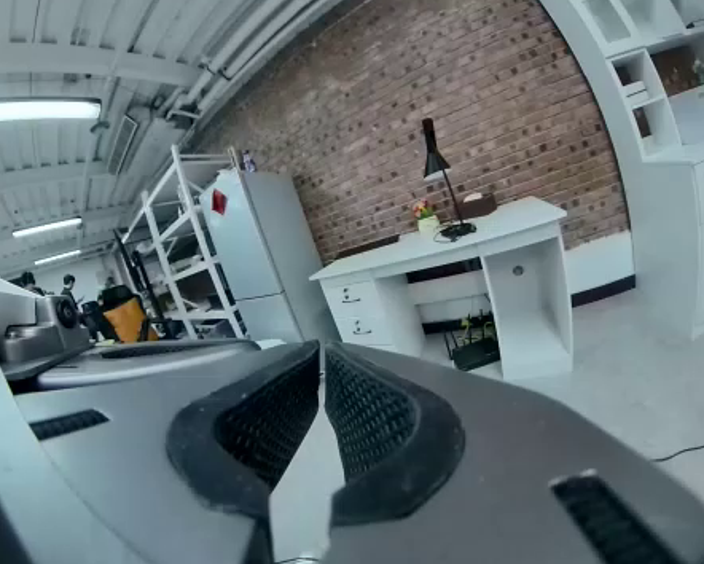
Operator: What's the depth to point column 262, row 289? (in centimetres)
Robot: About 151.5 cm.
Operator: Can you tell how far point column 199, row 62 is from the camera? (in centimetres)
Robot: 137.3 cm.
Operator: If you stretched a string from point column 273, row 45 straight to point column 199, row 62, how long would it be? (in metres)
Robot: I get 0.874 m.
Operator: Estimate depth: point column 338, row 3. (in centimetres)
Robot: 102.8 cm.
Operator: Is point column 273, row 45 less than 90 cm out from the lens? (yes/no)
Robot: No
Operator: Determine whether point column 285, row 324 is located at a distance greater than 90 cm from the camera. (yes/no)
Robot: Yes
